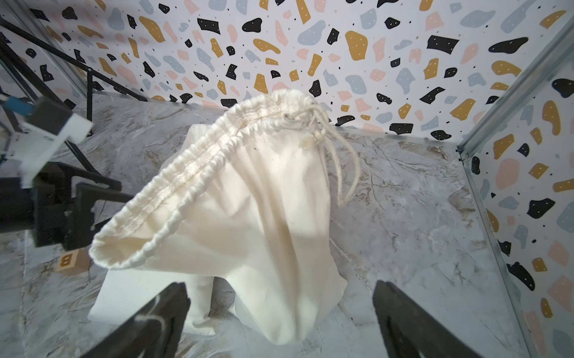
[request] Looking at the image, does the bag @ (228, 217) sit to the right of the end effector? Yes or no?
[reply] No.
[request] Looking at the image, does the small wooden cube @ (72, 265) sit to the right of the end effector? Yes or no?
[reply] No.
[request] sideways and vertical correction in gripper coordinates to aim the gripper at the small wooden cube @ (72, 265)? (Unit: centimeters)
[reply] Move the gripper 35.9 centimeters left and 18.9 centimeters down.
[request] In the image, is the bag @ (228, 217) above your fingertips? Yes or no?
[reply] Yes.
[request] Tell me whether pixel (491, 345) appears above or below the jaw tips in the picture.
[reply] Pixel (491, 345) appears below the jaw tips in the picture.
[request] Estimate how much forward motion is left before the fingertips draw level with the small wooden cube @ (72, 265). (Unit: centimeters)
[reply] 17.8 centimeters from the fingertips.
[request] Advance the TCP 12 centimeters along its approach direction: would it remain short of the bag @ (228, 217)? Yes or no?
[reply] No.
